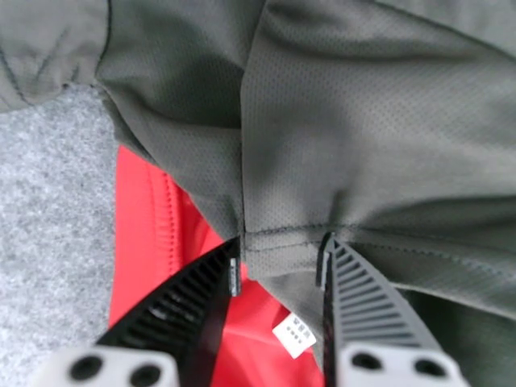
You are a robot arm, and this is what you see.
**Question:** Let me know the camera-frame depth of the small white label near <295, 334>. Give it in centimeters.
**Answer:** 14.7

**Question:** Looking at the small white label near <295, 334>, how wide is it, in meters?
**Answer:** 0.013

